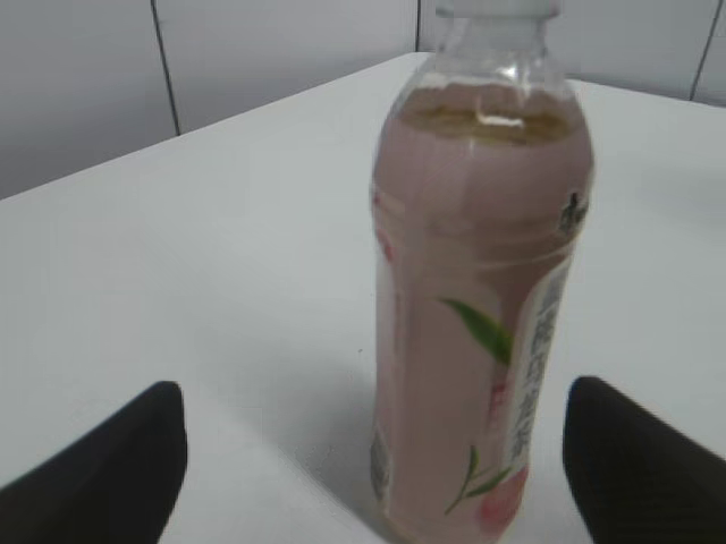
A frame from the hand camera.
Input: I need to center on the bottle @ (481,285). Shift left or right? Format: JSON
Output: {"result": "right"}
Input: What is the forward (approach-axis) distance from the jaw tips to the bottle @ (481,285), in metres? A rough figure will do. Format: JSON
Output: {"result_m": 0.03}
